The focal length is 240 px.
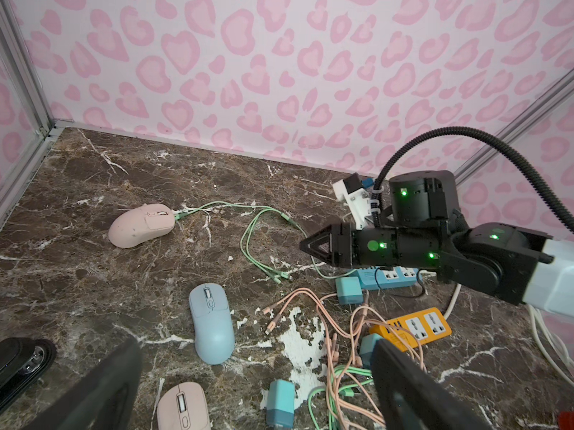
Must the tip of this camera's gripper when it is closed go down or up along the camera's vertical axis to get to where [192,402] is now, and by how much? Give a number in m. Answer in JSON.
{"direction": "down", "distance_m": 0.168}

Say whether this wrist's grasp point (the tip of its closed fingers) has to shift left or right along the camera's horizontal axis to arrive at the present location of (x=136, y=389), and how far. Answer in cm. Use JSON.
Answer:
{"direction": "left", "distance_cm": 4.3}

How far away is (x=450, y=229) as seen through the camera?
313 mm

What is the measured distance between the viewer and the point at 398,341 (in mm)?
446

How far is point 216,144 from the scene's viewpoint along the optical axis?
2.078 ft

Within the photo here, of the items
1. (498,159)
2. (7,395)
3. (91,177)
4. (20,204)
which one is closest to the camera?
(7,395)

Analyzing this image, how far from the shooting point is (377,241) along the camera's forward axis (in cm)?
37.5

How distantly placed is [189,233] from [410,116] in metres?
0.64

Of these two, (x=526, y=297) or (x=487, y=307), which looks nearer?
(x=526, y=297)

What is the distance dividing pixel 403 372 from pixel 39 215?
53.5 cm

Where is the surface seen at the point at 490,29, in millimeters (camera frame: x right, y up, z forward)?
(423, 365, 565)

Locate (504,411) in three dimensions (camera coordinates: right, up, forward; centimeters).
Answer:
(38.2, -32.7, 48.5)

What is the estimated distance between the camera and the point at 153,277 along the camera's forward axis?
0.38m

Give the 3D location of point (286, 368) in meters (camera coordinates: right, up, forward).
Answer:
(-0.004, -0.224, 0.379)

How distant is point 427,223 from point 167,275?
387mm

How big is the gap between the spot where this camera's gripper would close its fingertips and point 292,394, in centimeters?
29.1

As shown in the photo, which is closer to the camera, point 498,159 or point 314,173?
point 314,173

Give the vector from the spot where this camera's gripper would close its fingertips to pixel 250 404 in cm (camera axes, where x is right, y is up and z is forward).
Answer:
(-4.1, -19.8, 24.0)

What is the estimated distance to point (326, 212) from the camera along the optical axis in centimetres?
61.9

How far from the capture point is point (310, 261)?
514mm

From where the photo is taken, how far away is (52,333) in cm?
28.6

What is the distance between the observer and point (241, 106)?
0.57 m

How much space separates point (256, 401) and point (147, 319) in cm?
19.3

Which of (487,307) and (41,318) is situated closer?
(41,318)

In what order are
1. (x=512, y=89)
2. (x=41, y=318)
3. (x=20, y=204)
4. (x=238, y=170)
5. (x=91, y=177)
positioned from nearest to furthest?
(x=41, y=318) → (x=20, y=204) → (x=91, y=177) → (x=238, y=170) → (x=512, y=89)

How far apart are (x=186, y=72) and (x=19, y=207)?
0.39 m

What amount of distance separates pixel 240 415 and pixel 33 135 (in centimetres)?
67.1
